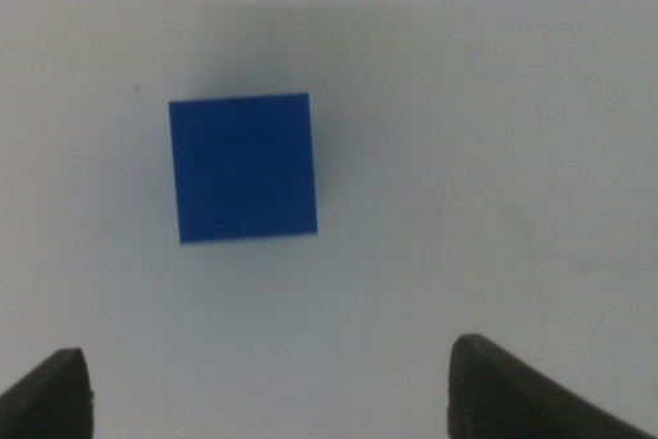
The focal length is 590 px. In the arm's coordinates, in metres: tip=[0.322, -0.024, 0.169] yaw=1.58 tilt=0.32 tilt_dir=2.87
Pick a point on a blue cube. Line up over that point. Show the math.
Blue cube: pixel (243, 155)
Spot straight below the gripper: (237, 287)
Offset right in the picture ~ 0.002 m
Offset up in the picture ~ 0.055 m
Picture right, in the arm's axes = (cos(yaw), sin(yaw)) = (cos(1.58), sin(1.58)) = (-0.009, 1.000)
Picture up, in the arm's axes = (-sin(yaw), cos(yaw)) = (-1.000, -0.009)
Move = offset right * picture right + offset up * picture up = 0.002 * (-0.009, 1.000) + 0.055 * (-1.000, -0.009) = (-0.055, 0.002) m
Target = tip + move = (0.322, -0.024) + (-0.055, 0.002) = (0.267, -0.022) m
Distance to move = sqrt((-0.055)**2 + 0.002**2) = 0.055 m
Lined up to begin with (within 0.02 m)? 0.055 >= 0.02, so no
